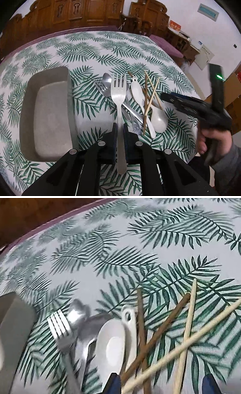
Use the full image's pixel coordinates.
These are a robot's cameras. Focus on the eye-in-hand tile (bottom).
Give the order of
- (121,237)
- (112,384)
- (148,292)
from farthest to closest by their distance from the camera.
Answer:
1. (121,237)
2. (148,292)
3. (112,384)

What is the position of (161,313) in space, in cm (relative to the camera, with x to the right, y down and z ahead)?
(4.4, 1.8, 20.8)

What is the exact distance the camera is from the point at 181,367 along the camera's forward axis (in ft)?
0.504

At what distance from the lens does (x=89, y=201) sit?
1.275 m

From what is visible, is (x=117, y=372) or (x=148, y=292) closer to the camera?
(x=117, y=372)

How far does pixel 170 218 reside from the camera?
0.365 meters

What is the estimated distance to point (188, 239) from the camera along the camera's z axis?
0.951 feet

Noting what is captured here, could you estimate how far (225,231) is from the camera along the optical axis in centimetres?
27.1

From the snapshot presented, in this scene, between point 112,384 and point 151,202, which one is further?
point 151,202

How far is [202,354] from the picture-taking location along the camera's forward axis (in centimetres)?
15.7

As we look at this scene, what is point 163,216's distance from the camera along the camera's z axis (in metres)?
0.382

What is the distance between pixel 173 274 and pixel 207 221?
0.493ft

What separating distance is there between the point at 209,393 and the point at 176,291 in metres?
0.143

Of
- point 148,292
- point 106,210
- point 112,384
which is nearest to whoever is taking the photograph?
point 112,384

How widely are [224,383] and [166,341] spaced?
69 millimetres

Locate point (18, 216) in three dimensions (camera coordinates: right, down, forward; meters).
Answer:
(-0.955, -0.742, 1.540)

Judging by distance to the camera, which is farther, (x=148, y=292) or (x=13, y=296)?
(x=13, y=296)

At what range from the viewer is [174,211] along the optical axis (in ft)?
1.264

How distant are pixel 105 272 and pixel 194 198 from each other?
0.286 meters

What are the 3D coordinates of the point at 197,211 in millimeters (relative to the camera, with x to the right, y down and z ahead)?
(144, -177, 353)

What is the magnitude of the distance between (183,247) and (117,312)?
13.6 centimetres

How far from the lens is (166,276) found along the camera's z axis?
0.806 feet

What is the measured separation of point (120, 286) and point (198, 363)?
0.151 m
